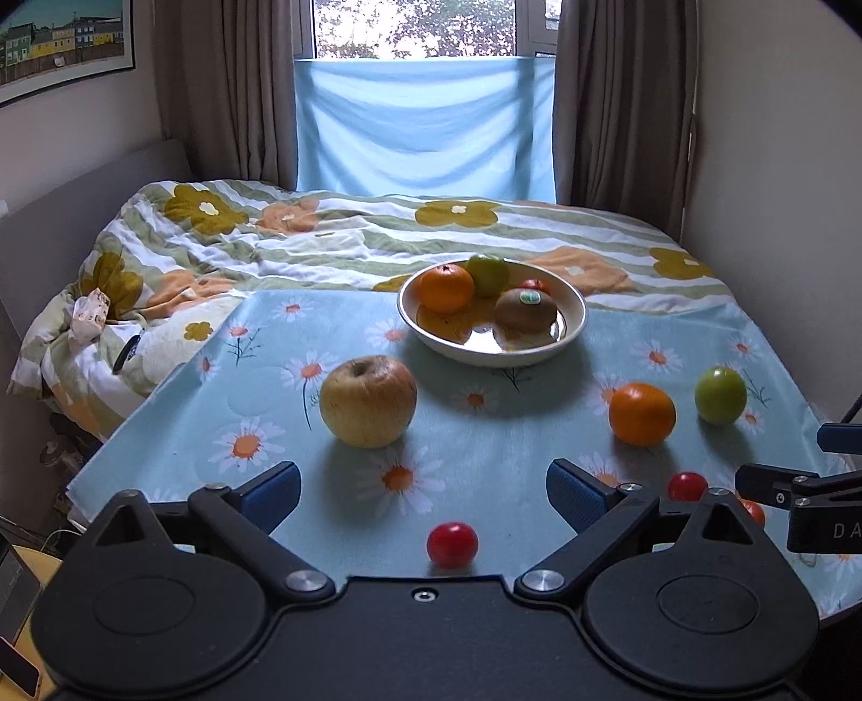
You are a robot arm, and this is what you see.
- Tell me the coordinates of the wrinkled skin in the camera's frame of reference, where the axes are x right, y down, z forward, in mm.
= (-38, 20, 271)
